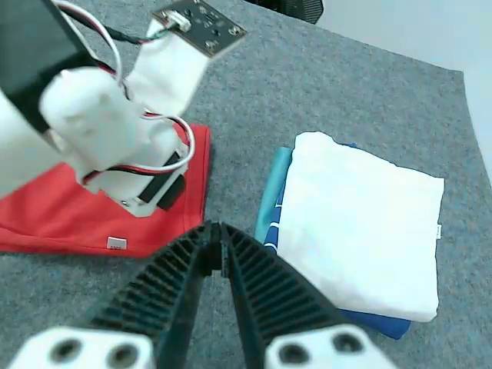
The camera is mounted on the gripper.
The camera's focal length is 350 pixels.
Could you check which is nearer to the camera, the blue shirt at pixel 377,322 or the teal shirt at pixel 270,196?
It's the blue shirt.
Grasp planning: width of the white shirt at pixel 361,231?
About 14.7 cm.
